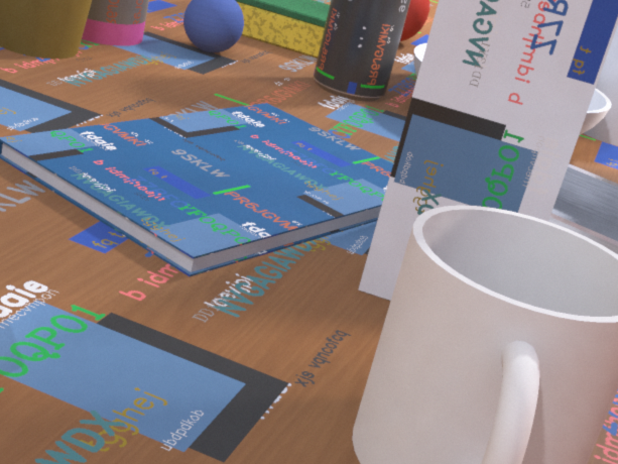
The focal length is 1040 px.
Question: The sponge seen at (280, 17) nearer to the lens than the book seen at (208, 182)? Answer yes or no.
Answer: no

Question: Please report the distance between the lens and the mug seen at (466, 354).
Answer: 29.7 cm

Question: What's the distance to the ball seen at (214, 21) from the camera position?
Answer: 72.6 cm

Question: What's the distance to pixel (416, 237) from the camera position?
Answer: 31.5 cm

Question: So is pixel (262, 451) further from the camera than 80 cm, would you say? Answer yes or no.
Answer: no

